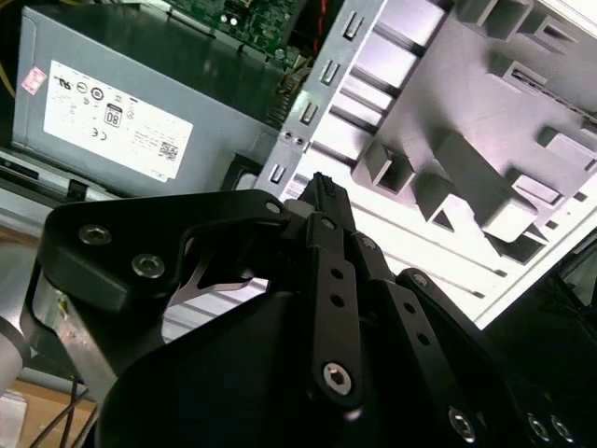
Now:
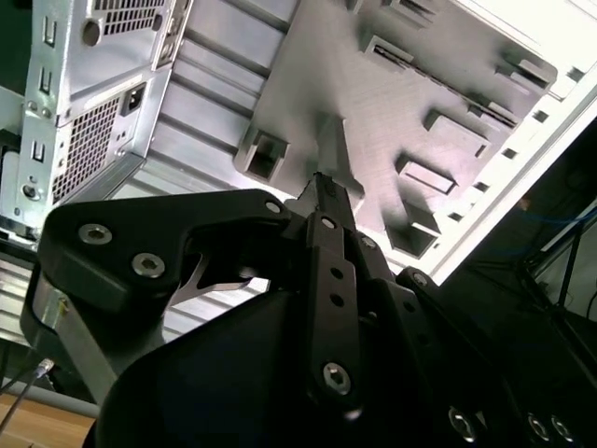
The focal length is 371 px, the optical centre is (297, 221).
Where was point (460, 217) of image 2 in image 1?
[555, 226]
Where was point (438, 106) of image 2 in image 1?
[554, 123]
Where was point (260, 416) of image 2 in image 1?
on the gripper
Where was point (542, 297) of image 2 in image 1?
[575, 299]
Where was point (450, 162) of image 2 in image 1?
[558, 175]
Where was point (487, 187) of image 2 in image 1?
[585, 197]
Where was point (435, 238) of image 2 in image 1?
[543, 246]
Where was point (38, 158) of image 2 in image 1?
[272, 180]
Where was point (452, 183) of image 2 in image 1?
[558, 194]
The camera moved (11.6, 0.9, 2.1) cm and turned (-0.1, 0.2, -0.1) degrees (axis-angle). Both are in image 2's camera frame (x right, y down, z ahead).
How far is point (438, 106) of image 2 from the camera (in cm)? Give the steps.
Same point in image 1: (554, 123)
Lens distortion: small
With the camera's turn undone = (554, 123) rotated by (0.1, -0.2, 0.1) degrees = (552, 123)
Disparity in x = 552 - 438 = 114 px
Pixels from centre = 552 - 297 = 255 px
Depth = (focal length * move right - pixels from centre * move ahead) / disparity = (371 * 11.6 - 255 * 2.1) / 114 = (4303.6 - 535.5) / 114 = 3768.1 / 114 = 33.1 cm
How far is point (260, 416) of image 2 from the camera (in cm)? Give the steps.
Same point in image 1: it moves with the camera, so can't triangulate
Depth: about 6.1 cm
